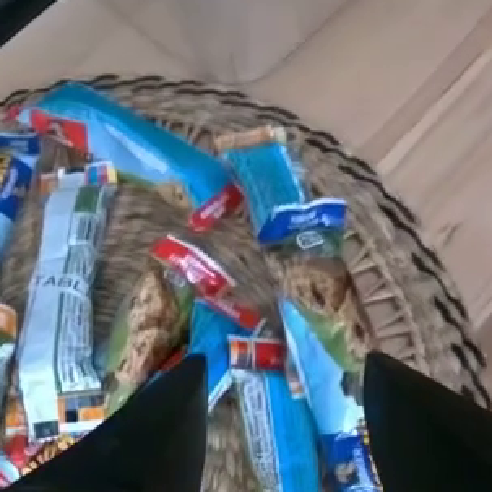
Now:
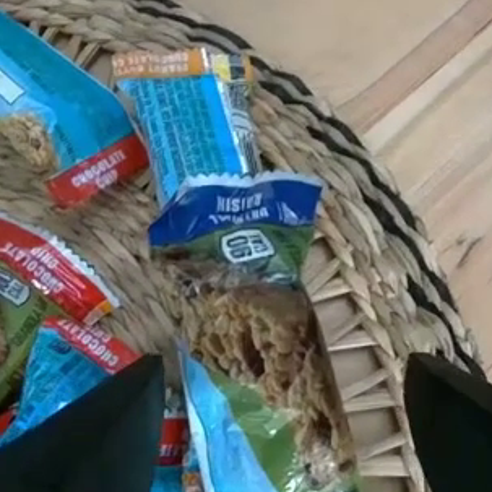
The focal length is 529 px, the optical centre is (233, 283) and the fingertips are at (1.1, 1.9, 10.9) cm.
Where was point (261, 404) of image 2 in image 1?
[325, 321]
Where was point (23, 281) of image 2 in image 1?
[181, 275]
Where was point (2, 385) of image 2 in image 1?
[178, 332]
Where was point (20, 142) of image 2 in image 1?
[169, 196]
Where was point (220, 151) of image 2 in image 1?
[287, 189]
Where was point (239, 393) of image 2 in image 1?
[313, 316]
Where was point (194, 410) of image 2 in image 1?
[288, 329]
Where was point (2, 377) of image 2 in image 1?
[178, 327]
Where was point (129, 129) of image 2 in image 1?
[228, 181]
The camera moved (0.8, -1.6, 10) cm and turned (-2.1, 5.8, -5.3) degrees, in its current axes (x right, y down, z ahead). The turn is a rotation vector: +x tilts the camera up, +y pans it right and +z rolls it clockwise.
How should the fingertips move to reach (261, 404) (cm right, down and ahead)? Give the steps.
Same point in image 1: (325, 321)
Lens distortion: small
Corrected for the turn = (325, 321) rotated by (2.1, -5.8, 5.3) degrees = (268, 307)
Disparity in y = 307 − 404 = -97 px
Pixels from centre = 307 − 283 = 24 px
Depth = (focal length × move down − pixels from centre × move ahead) / disparity = (529 × (-1.6) − 24 × 10) / (-97) = (-846.4 − 240) / (-97) = -1086.4 / (-97) = 11.2 cm
Right of the camera = (x − centre x) × depth / focal length = (261 − 233) × 11.2 / 529 = 0.6 cm
Down from the camera = (y − centre y) × depth / focal length = (404 − 283) × 11.2 / 529 = 2.6 cm
From the fingertips = (right, down, depth) − fingertips = (0.6, 2.6, 11.2) − (1.1, 1.9, 10.9) = (-0.5, 0.7, 0.3) cm
Between the fingers? yes
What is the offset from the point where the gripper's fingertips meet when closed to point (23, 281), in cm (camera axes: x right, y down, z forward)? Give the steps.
Same point in image 1: (181, 275)
Lens distortion: small
Corrected for the turn = (181, 275) rotated by (2.1, -5.8, 5.3) degrees = (128, 248)
Disparity in x = 128 − 23 = 105 px
Pixels from centre = 128 − 233 = -105 px
Depth = (focal length × move right − pixels from centre × move ahead) / disparity = (529 × 0.8 − (-105) × 10) / 105 = (423.2 − (-1050)) / 105 = 1473.2 / 105 = 14.0 cm
Right of the camera = (x − centre x) × depth / focal length = (23 − 233) × 14.0 / 529 = -5.6 cm
Down from the camera = (y − centre y) × depth / focal length = (281 − 283) × 14.0 / 529 = -0.1 cm
From the fingertips = (right, down, depth) − fingertips = (-5.6, -0.1, 14.0) − (1.1, 1.9, 10.9) = (-6.7, -2.0, 3.1) cm
Between the fingers? no
